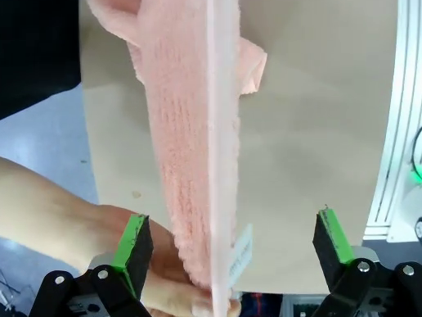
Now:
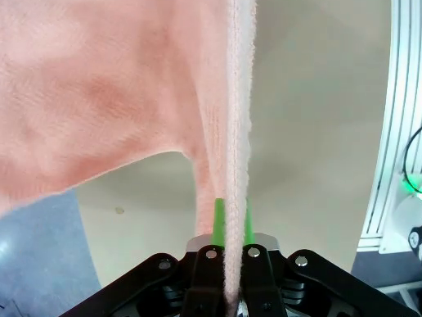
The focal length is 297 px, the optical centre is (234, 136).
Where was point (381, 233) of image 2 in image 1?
[389, 222]
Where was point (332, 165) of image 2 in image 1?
[339, 153]
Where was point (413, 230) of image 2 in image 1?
[419, 220]
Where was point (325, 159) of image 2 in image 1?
[332, 147]
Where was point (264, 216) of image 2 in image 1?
[274, 201]
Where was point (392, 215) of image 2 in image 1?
[400, 204]
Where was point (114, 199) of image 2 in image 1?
[132, 184]
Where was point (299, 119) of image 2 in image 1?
[308, 109]
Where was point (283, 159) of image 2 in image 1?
[292, 147]
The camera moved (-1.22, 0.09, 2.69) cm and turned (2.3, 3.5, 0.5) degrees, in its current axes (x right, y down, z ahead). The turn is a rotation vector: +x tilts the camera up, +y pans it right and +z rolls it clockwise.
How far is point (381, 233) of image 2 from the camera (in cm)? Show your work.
In image 1: (389, 222)
Lens distortion: too large to triangulate
Depth by eye ~ 70.9 cm
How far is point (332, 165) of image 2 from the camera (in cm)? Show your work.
In image 1: (339, 153)
Lens distortion: too large to triangulate
Depth by eye ~ 51.2 cm
